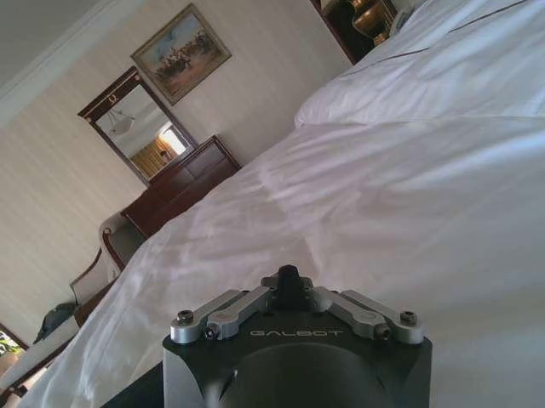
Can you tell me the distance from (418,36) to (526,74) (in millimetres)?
468

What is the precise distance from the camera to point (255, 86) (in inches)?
136.18

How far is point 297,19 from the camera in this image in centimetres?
335.4

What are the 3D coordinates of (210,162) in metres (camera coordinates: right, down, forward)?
(-0.548, -0.411, 3.135)

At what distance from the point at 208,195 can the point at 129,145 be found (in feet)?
7.784

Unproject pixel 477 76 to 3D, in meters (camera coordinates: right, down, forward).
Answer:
(0.250, -0.157, 0.398)

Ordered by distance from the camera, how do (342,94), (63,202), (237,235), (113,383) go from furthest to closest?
(63,202), (342,94), (237,235), (113,383)

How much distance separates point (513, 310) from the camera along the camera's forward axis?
0.175 metres

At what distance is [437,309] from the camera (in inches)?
8.11

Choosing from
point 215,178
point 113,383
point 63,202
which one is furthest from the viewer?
point 63,202

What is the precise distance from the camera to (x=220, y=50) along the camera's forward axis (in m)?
3.348

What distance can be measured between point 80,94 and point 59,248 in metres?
1.660

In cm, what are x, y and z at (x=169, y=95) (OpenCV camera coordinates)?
(-101.3, -113.4, 339.5)

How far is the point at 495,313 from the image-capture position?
180 millimetres

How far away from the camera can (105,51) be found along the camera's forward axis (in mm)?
3256

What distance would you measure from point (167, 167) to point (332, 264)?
11.157 feet

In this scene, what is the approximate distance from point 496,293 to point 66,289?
14.272ft

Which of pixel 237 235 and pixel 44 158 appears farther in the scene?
pixel 44 158

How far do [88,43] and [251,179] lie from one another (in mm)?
3106

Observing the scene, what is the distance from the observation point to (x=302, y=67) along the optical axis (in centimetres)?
346.0

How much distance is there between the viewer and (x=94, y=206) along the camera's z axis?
3.559m

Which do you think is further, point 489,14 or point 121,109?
point 121,109

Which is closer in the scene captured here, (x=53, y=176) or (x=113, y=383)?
(x=113, y=383)
